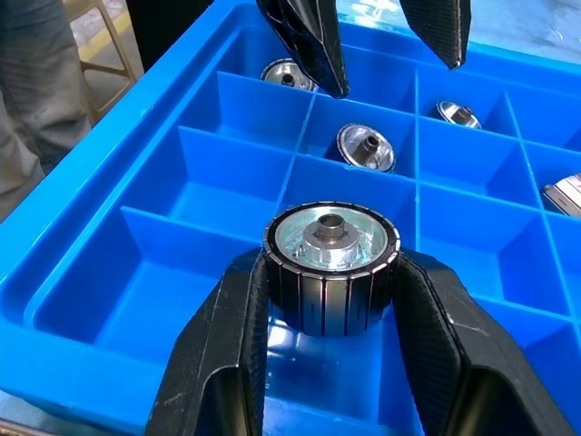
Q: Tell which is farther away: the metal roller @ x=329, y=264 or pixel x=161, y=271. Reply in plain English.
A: Pixel x=161, y=271 is the farther one.
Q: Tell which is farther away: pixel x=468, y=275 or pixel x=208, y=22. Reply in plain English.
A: Pixel x=208, y=22 is the farther one.
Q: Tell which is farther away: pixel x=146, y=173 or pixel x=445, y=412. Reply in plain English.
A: Pixel x=146, y=173 is the farther one.
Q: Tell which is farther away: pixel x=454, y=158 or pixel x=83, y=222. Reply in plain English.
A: Pixel x=454, y=158 is the farther one.
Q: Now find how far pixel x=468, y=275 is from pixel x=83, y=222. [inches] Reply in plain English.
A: Somewhere around 6.1 inches.
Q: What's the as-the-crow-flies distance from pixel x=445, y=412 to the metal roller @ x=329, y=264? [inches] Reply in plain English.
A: Roughly 1.5 inches.
